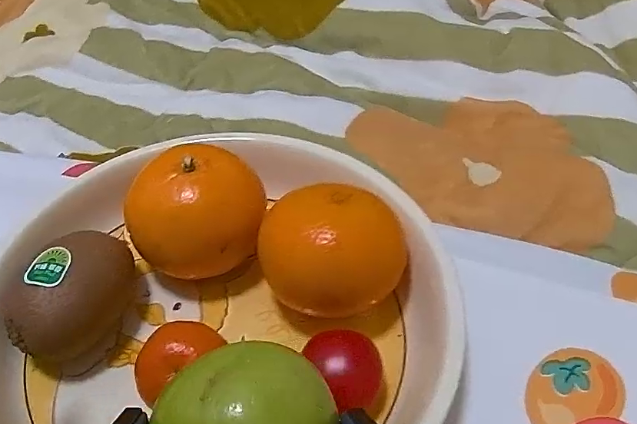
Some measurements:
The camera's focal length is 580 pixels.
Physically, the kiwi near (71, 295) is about 62 mm in length.
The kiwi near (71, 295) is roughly 43 mm across.
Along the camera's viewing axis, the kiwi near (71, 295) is 214 mm out.
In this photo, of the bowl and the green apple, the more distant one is the bowl.
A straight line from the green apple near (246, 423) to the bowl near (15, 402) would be 137 mm long.
